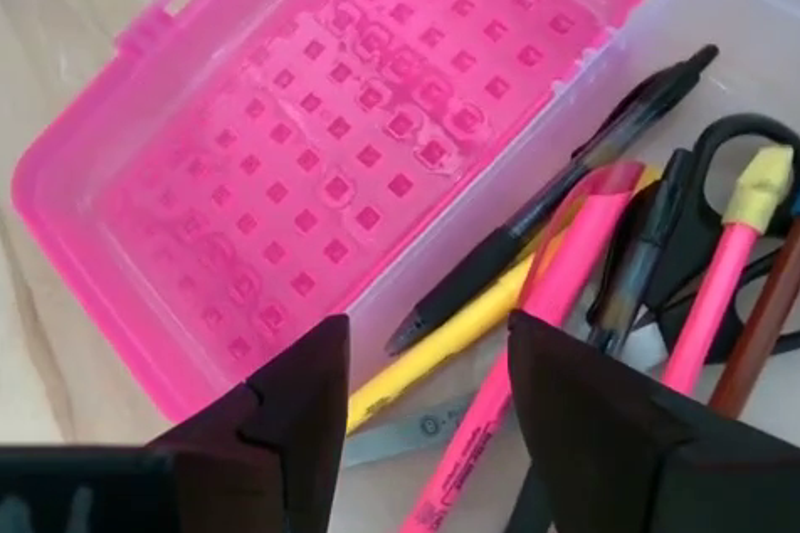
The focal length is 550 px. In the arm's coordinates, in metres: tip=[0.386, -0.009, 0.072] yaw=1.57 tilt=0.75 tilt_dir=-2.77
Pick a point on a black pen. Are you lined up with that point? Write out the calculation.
Black pen: at (666, 88)
Where the gripper would land, going straight down: (482, 367)
Error right in the picture ≈ 0.064 m
Error up in the picture ≈ 0.082 m
Picture right, in the arm's axes = (cos(yaw), sin(yaw)) = (cos(1.57), sin(1.57)) = (0.001, 1.000)
Picture up, in the arm's axes = (-sin(yaw), cos(yaw)) = (-1.000, 0.001)
Move = error right · picture right + error up · picture up = 0.064 · (0.001, 1.000) + 0.082 · (-1.000, 0.001) = (-0.082, 0.064) m
New position = tip + move = (0.386, -0.009) + (-0.082, 0.064) = (0.304, 0.055) m
Distance to move = √((-0.082)² + 0.064²) = 0.104 m
Lined up (within 0.02 m)? 0.104 ≥ 0.02, so no
